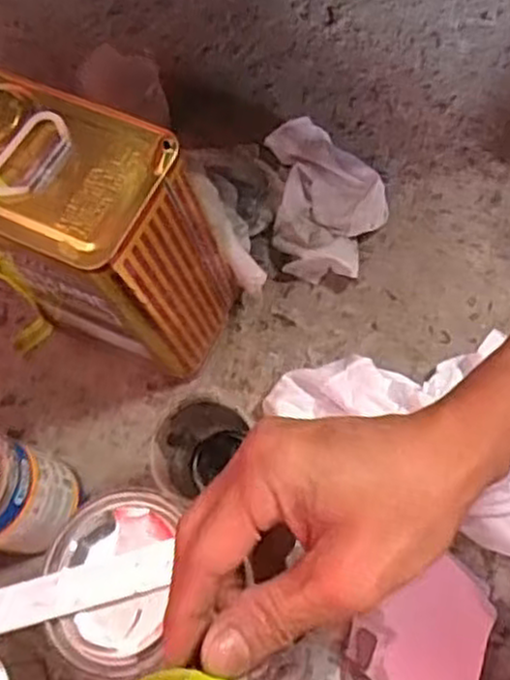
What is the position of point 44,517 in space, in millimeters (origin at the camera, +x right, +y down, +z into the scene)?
(-150, 122, 581)

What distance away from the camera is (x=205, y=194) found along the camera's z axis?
634mm

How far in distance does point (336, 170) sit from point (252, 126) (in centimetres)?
12.1

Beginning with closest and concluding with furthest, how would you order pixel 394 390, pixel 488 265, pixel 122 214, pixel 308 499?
1. pixel 308 499
2. pixel 122 214
3. pixel 394 390
4. pixel 488 265

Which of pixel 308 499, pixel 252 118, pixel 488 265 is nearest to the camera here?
pixel 308 499

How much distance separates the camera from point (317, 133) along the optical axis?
2.310 feet

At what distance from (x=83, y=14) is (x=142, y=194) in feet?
1.569

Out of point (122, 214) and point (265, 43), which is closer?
point (122, 214)

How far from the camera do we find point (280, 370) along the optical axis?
0.666 m

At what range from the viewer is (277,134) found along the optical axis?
2.273 ft

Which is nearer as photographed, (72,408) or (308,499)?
(308,499)

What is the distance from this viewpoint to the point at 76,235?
1.496 ft

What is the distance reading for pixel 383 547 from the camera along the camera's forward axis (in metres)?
0.281

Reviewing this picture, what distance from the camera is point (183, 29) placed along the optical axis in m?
0.786

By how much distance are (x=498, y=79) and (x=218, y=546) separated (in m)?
0.623

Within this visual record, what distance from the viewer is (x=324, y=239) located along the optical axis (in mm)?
686

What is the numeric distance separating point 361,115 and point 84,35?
0.331 metres

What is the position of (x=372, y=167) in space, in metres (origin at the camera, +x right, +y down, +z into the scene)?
(0.115, -0.168, 0.699)

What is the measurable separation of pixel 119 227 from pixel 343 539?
0.828ft

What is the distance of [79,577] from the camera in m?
0.505

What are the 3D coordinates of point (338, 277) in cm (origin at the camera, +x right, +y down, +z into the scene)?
(7.7, -5.9, 67.8)

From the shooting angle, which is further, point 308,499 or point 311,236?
point 311,236

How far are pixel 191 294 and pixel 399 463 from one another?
0.317m
